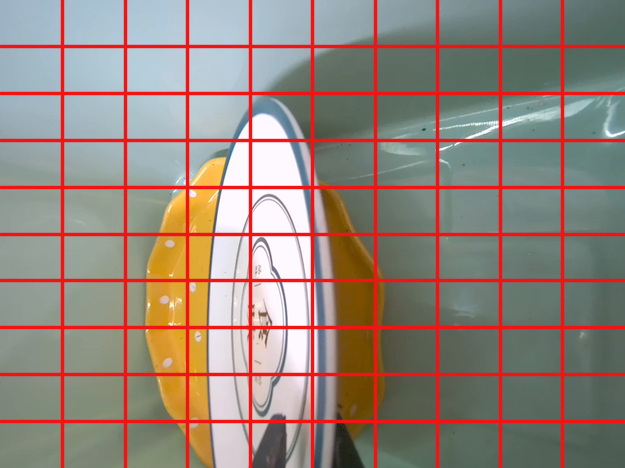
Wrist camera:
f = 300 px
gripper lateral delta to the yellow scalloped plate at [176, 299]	Left: 10 cm
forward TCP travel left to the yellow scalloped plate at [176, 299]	14 cm
